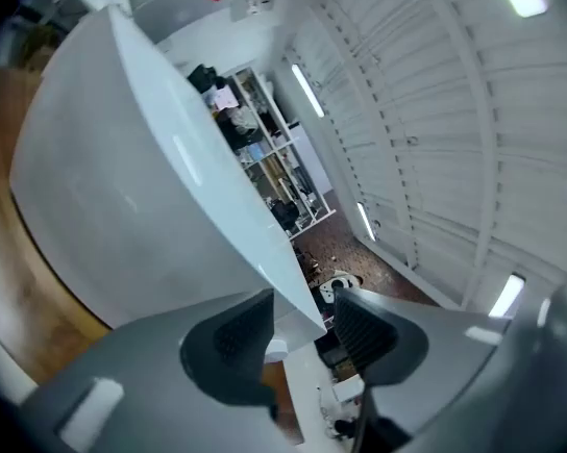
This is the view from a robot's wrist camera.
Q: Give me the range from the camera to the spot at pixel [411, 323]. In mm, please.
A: About 44 mm from the camera.
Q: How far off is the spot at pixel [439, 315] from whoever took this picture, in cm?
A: Looks like 4.2 cm.
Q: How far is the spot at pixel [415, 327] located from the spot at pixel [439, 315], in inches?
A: It's about 0.6 in.
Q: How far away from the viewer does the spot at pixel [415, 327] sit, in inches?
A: About 1.6 in.
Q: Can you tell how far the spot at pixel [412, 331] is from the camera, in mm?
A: Looks like 40 mm.
